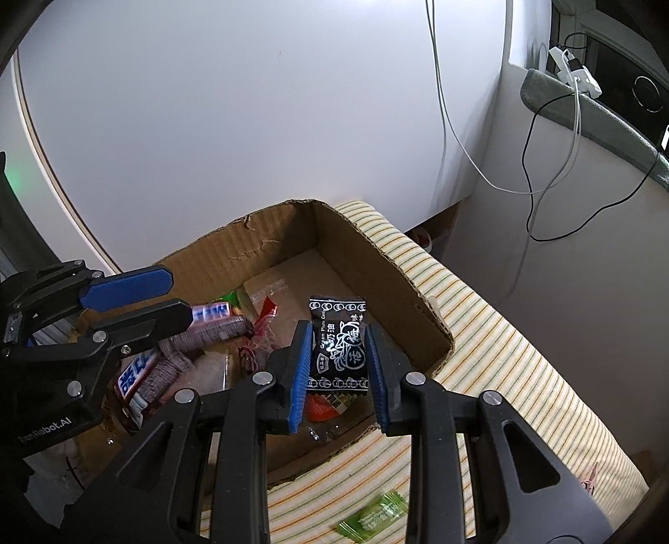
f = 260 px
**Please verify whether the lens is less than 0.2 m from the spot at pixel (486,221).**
no

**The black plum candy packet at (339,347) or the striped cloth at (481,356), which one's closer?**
the black plum candy packet

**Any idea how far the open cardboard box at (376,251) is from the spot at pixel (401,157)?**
0.214 m

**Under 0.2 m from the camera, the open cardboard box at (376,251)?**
yes

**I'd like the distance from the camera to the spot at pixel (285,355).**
0.093 m

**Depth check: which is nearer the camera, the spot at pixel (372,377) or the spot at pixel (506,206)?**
the spot at pixel (372,377)

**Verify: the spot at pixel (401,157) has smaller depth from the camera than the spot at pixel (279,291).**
no

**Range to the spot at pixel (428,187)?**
0.401 m

